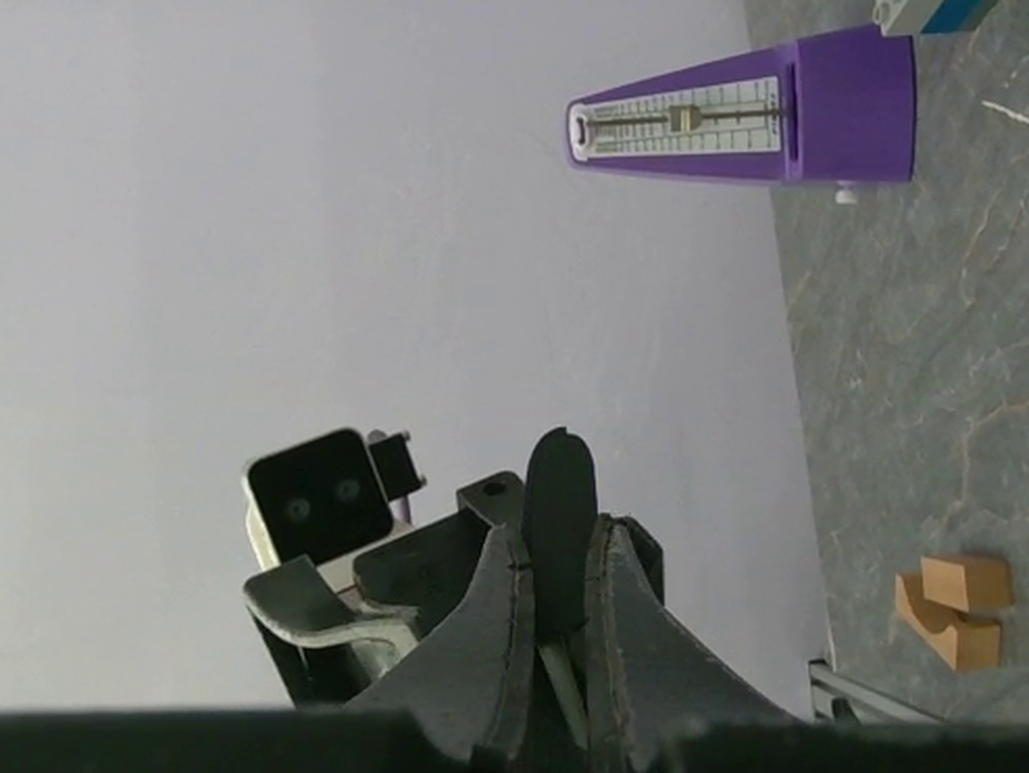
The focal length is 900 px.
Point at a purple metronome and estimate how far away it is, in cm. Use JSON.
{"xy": [796, 111], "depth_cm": 53.1}
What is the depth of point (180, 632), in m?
0.777
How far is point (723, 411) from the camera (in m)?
0.819
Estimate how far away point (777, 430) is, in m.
0.819
